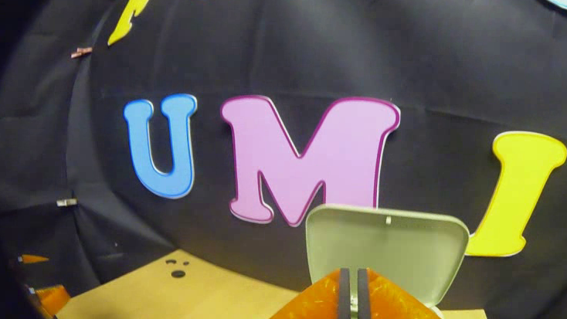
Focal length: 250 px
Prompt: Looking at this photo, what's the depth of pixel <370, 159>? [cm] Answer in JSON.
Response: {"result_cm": 40}

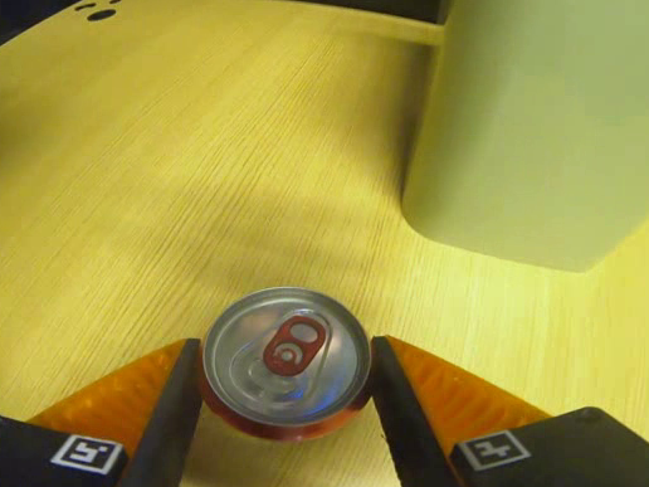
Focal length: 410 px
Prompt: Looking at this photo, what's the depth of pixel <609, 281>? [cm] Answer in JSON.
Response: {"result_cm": 28}

